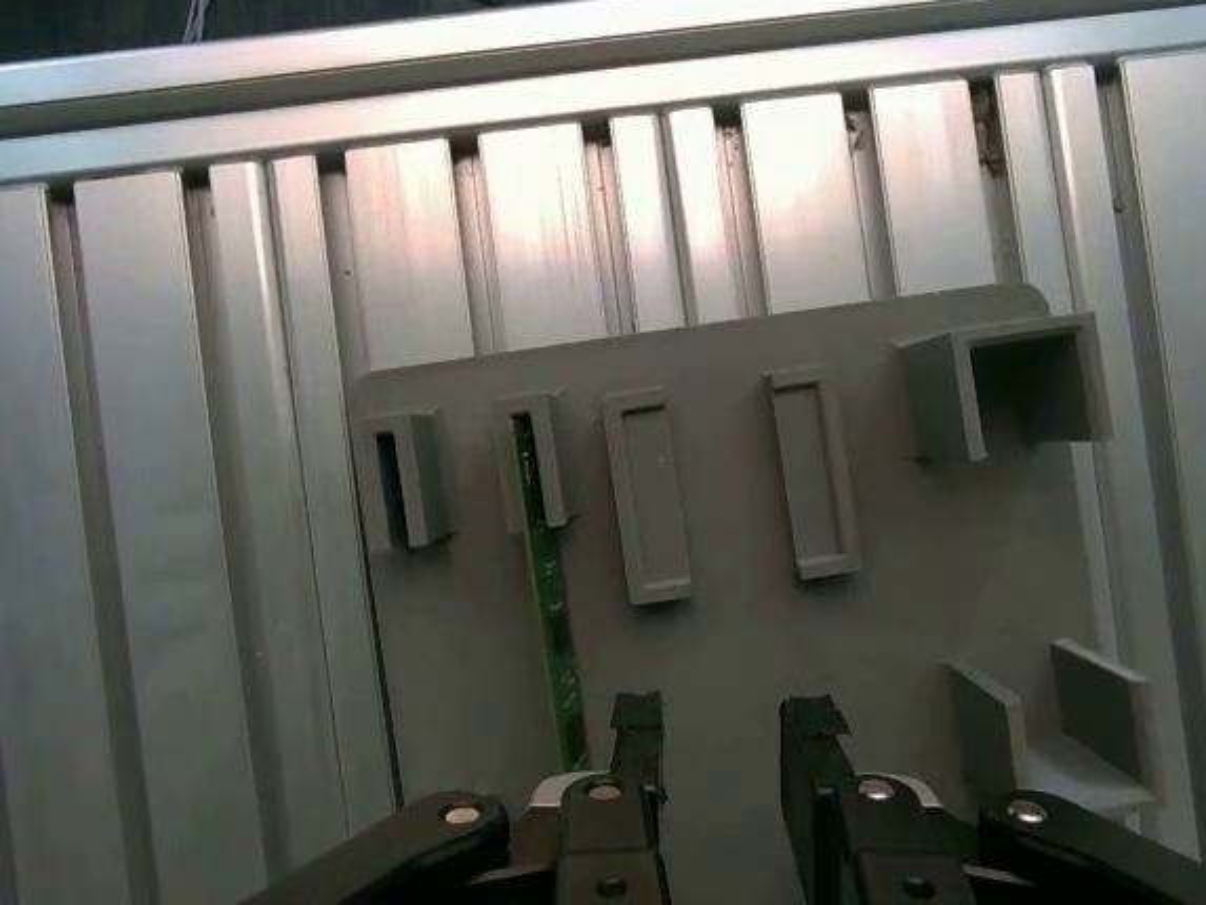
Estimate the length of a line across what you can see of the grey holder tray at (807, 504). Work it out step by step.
Actual size ~ 20.6 cm
Edges: (385, 663), (1084, 566)
Size in the image = sqrt((1084 - 385)**2 + (663 - 566)**2) = 706 px
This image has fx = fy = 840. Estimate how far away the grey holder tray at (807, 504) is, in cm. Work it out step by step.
Depth = focal length * actual size / size in the image = 840 * 20.6 / 706 = 24.5 cm
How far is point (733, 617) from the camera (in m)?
0.239
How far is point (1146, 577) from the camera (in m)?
0.252
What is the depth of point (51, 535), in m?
0.241
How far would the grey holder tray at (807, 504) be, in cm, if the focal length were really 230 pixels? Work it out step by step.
Depth = focal length * actual size / size in the image = 230 * 20.6 / 706 = 6.7 cm
